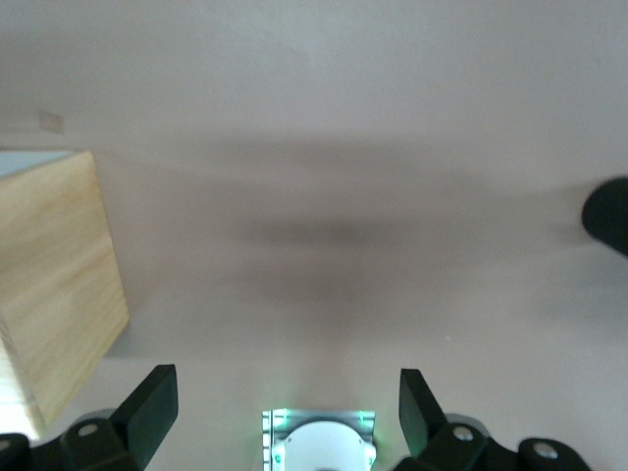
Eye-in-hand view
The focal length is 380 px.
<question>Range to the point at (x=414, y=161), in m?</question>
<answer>roughly 0.478 m</answer>
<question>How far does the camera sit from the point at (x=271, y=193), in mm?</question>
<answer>roughly 492 mm</answer>
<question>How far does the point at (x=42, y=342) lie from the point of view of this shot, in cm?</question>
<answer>roughly 38.1 cm</answer>
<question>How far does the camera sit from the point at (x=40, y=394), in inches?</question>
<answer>roughly 14.8 in</answer>
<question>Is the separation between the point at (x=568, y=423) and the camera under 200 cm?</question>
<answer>yes</answer>
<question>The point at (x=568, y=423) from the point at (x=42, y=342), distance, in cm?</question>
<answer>roughly 81.0 cm</answer>
